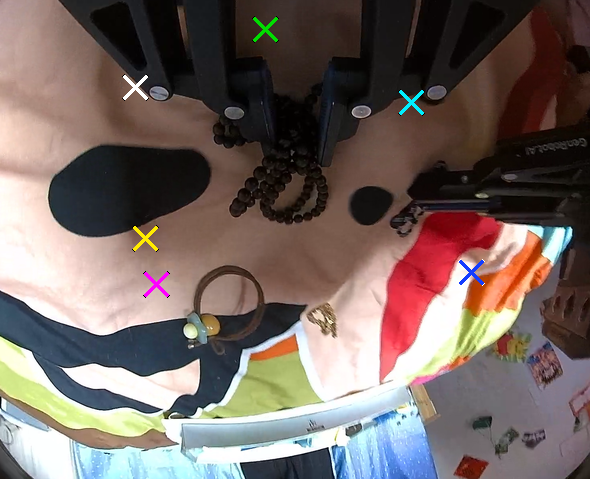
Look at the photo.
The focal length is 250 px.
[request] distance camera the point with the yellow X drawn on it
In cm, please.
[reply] 14.1 centimetres.
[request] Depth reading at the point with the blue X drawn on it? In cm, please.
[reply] 29.0 centimetres.
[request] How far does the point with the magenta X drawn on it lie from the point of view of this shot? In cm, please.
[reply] 15.6 centimetres.
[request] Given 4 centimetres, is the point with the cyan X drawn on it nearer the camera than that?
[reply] No.
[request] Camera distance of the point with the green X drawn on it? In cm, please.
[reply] 6.8 centimetres.
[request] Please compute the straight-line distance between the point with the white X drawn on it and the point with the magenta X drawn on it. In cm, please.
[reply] 13.0 centimetres.
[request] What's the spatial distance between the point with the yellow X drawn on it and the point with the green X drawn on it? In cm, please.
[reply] 13.8 centimetres.
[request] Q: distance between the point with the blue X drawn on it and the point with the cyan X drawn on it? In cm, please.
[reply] 30.1 centimetres.
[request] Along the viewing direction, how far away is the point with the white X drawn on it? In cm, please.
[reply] 7.0 centimetres.
